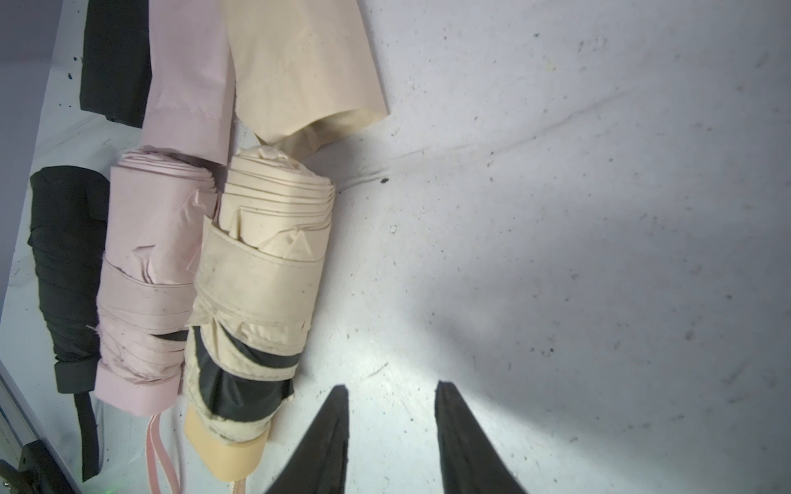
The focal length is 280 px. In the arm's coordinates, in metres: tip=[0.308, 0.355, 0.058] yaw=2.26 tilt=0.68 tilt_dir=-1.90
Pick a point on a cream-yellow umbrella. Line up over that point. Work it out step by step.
Cream-yellow umbrella: at (265, 265)
Spot straight below the gripper: (425, 366)
Error right in the image ≈ -0.060 m
Error up in the image ≈ 0.043 m
Image right, in the arm's axes = (cos(yaw), sin(yaw)) = (cos(2.26), sin(2.26)) = (-0.636, 0.772)
Image up, in the arm's axes = (-sin(yaw), cos(yaw)) = (-0.772, -0.636)
Move = error right · image right + error up · image up = -0.060 · (-0.636, 0.772) + 0.043 · (-0.772, -0.636) = (0.005, -0.074) m
Goal = tip + move = (0.308, 0.355) + (0.005, -0.074) = (0.313, 0.281) m
Length of the move = √(0.005² + (-0.074)²) = 0.074 m
Lined up already (within 0.02 m)? 0.074 ≥ 0.02, so no
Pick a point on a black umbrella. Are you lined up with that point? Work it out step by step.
Black umbrella: at (63, 265)
Spot straight below the gripper: (425, 366)
Error right in the image ≈ -0.271 m
Error up in the image ≈ 0.045 m
Image right, in the arm's axes = (cos(yaw), sin(yaw)) = (cos(2.26), sin(2.26)) = (-0.636, 0.772)
Image up, in the arm's axes = (-sin(yaw), cos(yaw)) = (-0.772, -0.636)
Move = error right · image right + error up · image up = -0.271 · (-0.636, 0.772) + 0.045 · (-0.772, -0.636) = (0.138, -0.238) m
Goal = tip + move = (0.308, 0.355) + (0.138, -0.238) = (0.446, 0.117) m
Length of the move = √(0.138² + (-0.238)²) = 0.275 m
Lined up (within 0.02 m)? 0.275 ≥ 0.02, so no
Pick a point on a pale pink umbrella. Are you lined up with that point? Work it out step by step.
Pale pink umbrella: at (145, 257)
Spot straight below the gripper: (425, 366)
Error right in the image ≈ -0.156 m
Error up in the image ≈ 0.048 m
Image right, in the arm's axes = (cos(yaw), sin(yaw)) = (cos(2.26), sin(2.26)) = (-0.636, 0.772)
Image up, in the arm's axes = (-sin(yaw), cos(yaw)) = (-0.772, -0.636)
Move = error right · image right + error up · image up = -0.156 · (-0.636, 0.772) + 0.048 · (-0.772, -0.636) = (0.062, -0.151) m
Goal = tip + move = (0.308, 0.355) + (0.062, -0.151) = (0.370, 0.204) m
Length of the move = √(0.062² + (-0.151)²) = 0.163 m
Lined up (within 0.02 m)? 0.163 ≥ 0.02, so no
